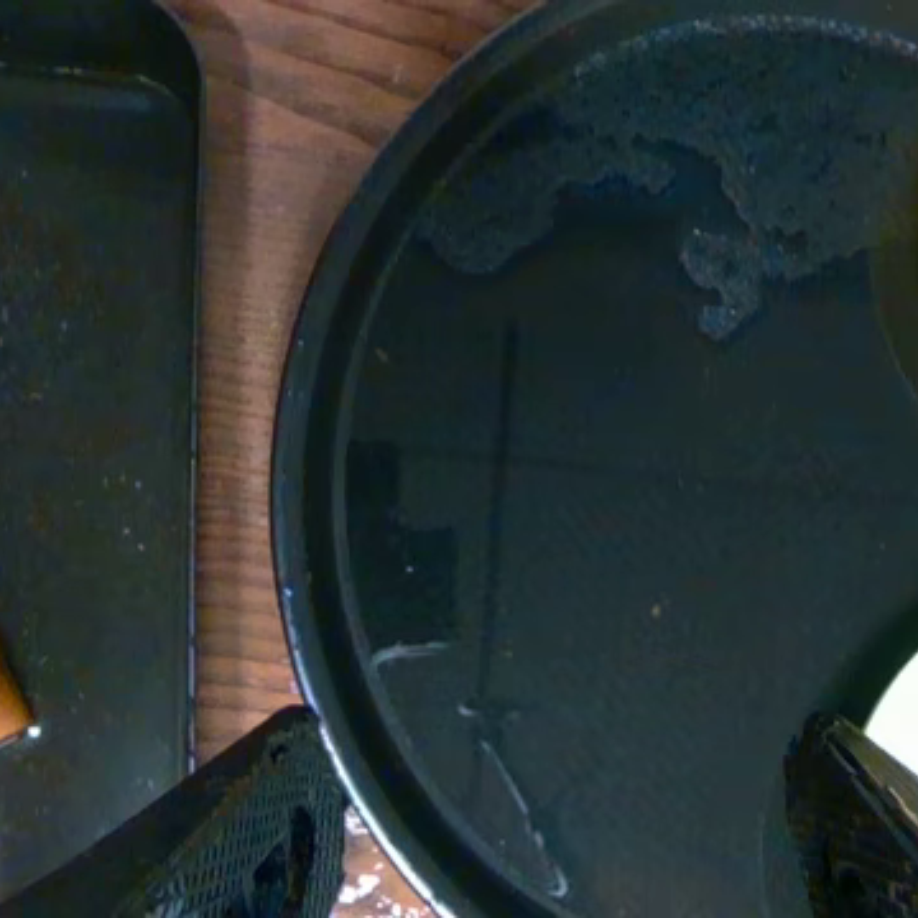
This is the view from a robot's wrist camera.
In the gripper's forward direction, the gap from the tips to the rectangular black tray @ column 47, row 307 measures 0.154m.
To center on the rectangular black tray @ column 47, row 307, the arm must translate left.
